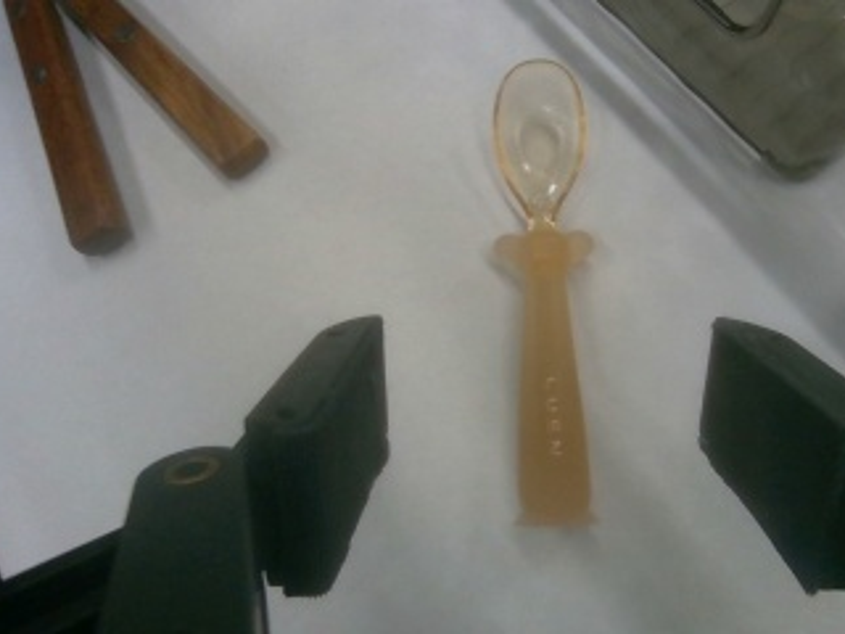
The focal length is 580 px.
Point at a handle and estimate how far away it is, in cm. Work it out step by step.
Pixel: (228, 138)
Opposite edges: (152, 90), (182, 60)
Size in the image = √((182 - 152)² + (90 - 60)²) = 42 px
Actual size ≈ 1.3 cm
Depth = focal length · actual size / size in the image = 580 · 1.3 / 42 = 18.0 cm
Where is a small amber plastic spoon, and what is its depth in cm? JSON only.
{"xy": [537, 112], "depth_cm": 18.2}
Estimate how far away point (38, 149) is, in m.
0.19
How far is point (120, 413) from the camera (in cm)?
16.3
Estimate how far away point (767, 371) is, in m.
0.08
